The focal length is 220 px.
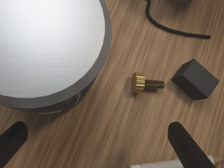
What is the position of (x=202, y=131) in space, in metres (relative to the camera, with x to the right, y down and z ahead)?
(0.091, 0.047, 0.219)

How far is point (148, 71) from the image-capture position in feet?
0.718

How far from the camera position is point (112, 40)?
21.7 cm

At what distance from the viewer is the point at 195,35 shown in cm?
23.2

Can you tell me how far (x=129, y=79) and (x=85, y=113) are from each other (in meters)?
0.054

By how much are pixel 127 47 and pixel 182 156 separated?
0.422ft

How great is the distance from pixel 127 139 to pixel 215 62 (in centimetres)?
12.7

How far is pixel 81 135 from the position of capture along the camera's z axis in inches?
7.74

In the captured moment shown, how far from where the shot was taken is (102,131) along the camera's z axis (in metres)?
0.201

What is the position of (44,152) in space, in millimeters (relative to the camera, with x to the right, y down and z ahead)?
(-58, 59, 188)

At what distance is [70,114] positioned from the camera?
0.198 metres

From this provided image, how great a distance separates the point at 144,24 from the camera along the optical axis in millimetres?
227

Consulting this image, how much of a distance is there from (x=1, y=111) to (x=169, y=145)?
0.516 ft

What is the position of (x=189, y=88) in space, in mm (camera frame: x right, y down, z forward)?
(75, 5, 211)

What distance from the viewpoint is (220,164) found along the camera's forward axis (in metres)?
0.217

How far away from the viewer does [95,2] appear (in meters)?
0.101

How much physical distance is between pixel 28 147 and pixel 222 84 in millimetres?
203
